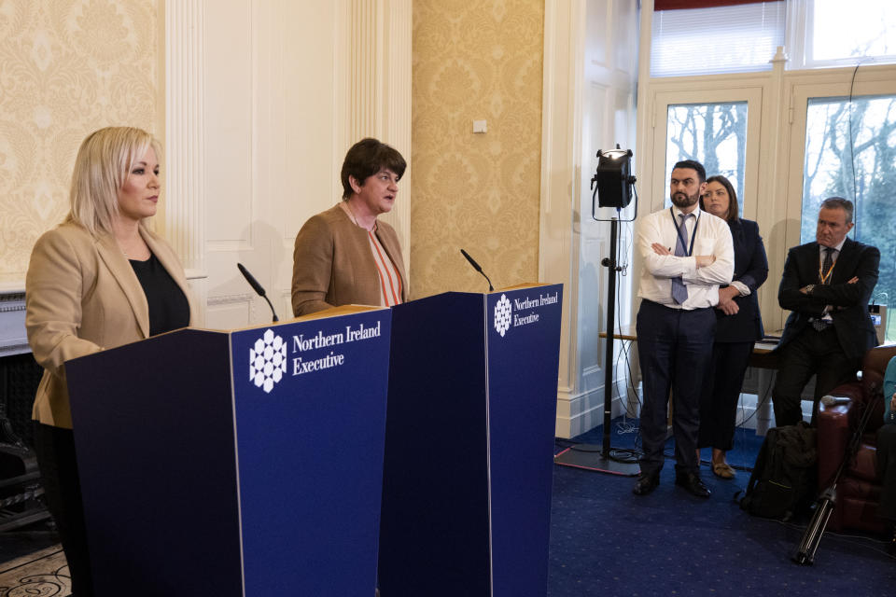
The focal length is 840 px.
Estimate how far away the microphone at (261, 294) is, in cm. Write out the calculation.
Edges: (239, 262), (278, 321)
True size across the line of sight ≈ 15.3 cm
Apparent size = √((278 - 239)² + (321 - 262)²) = 71 px
Distance = focal length × true size / apparent size = 840 × 15.3 / 71 = 181.0 cm
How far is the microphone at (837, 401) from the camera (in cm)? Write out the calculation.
Edges: (820, 400), (851, 400)
True size across the line of sight ≈ 13.8 cm
Apparent size = 851 - 820 = 31 px
Distance = focal length × true size / apparent size = 840 × 13.8 / 31 = 373.9 cm
